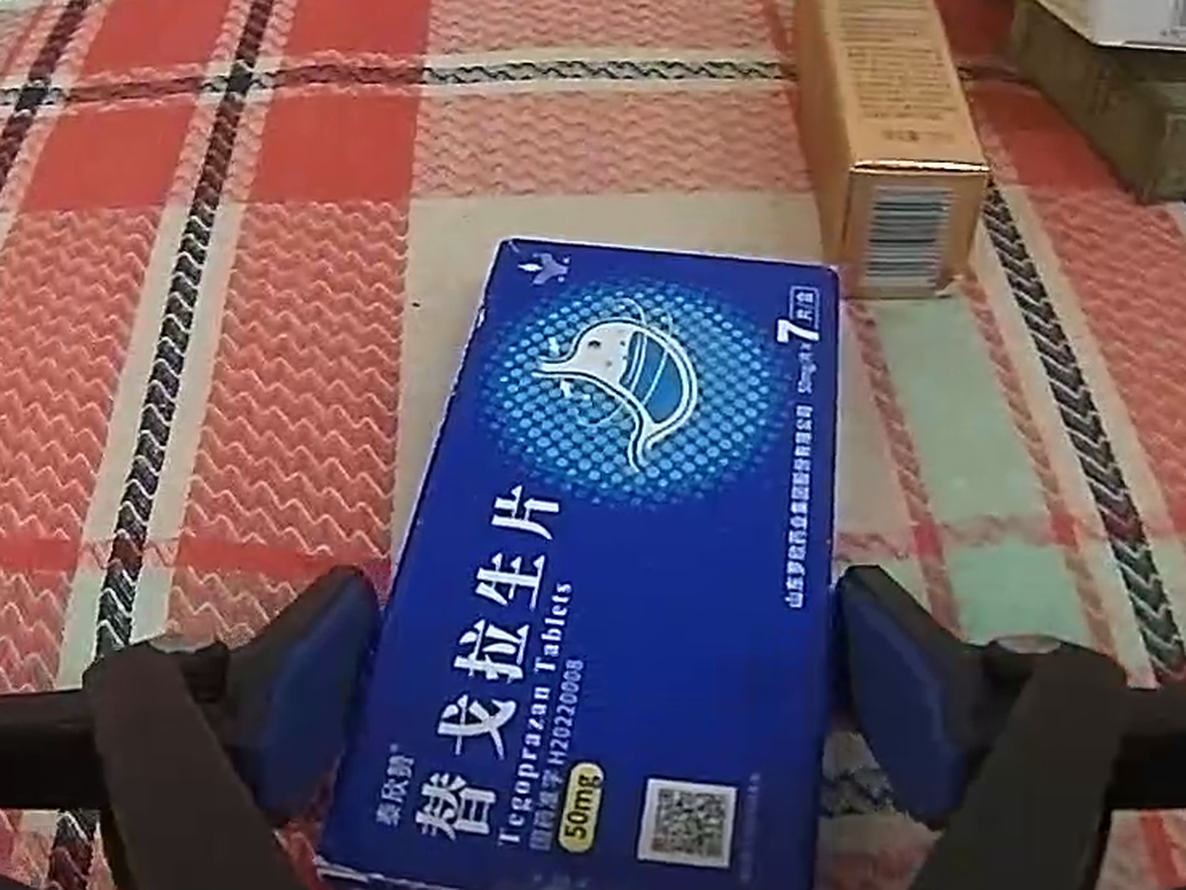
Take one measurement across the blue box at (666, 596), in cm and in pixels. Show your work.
Physical span ≈ 5.2 cm
Opposite edges: (396, 573), (831, 610)
Span in the image = √((831 - 396)² + (610 - 573)²) = 437 px
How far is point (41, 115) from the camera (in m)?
0.247
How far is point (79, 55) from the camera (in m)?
0.263
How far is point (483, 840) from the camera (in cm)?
11.7
